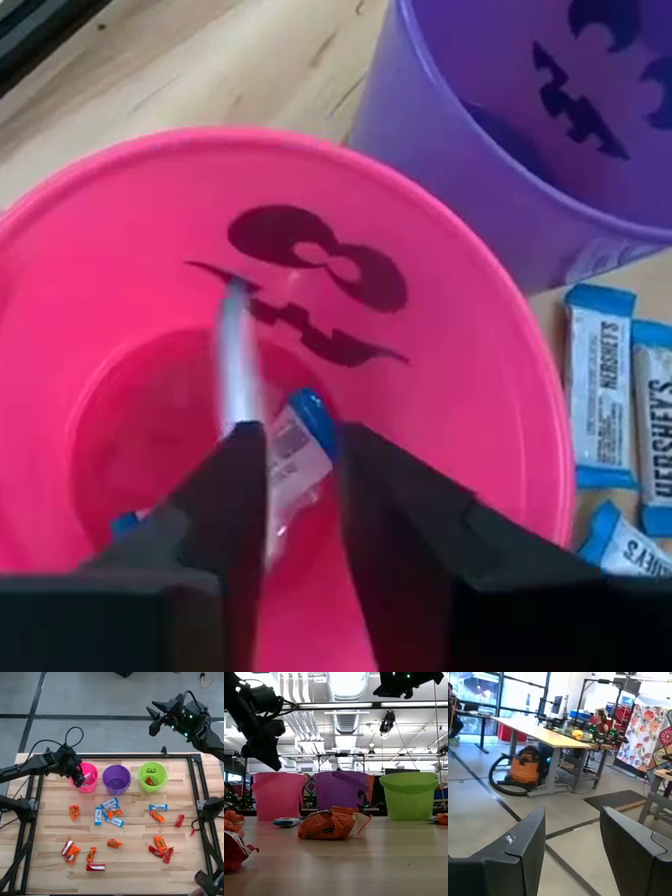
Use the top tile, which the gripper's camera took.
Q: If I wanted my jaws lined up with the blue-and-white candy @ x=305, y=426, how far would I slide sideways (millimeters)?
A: Right: 11 mm
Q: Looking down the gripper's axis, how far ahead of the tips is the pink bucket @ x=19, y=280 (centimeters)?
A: 4 cm
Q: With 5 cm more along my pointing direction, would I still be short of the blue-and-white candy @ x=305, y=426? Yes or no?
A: Yes
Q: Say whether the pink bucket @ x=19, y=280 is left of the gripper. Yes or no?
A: Yes
